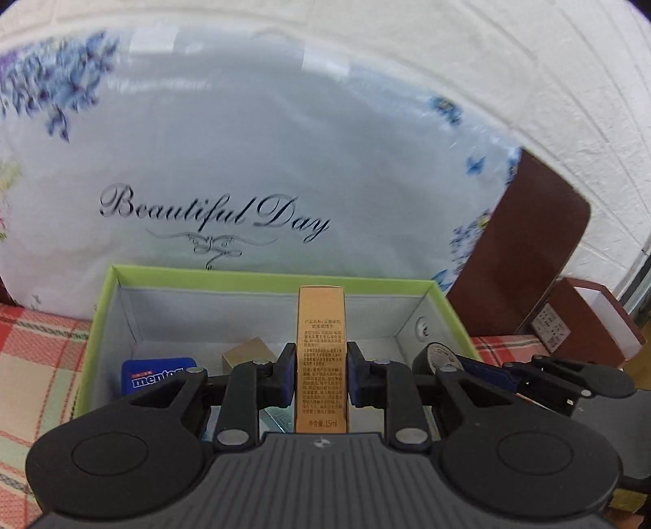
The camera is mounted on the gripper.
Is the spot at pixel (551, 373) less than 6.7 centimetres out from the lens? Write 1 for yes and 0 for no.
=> 0
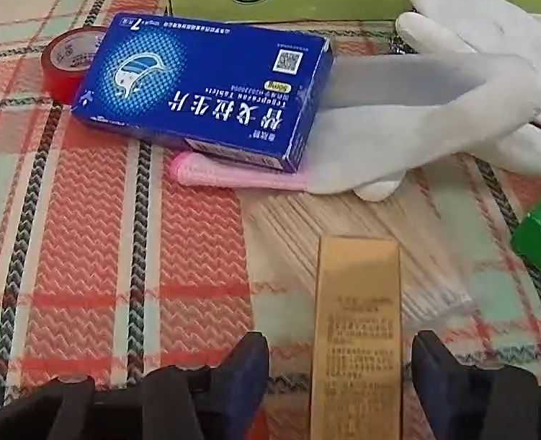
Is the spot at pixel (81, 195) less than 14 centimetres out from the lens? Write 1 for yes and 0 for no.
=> 0
